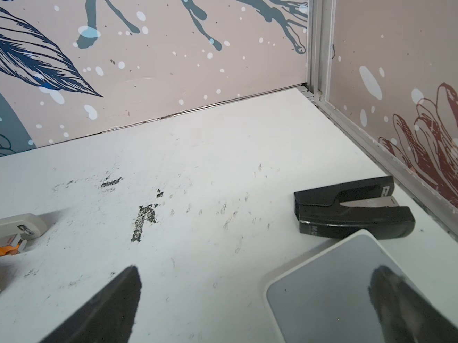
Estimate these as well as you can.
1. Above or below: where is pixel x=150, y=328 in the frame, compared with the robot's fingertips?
below
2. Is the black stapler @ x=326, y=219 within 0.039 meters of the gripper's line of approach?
no
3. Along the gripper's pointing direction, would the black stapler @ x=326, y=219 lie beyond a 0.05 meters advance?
yes
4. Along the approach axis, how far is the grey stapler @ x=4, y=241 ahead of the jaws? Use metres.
0.104
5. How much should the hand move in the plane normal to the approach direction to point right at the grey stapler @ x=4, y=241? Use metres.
left 0.253 and down 0.097
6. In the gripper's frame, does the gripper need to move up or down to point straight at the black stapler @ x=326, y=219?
down
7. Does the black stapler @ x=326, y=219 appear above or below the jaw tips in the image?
above
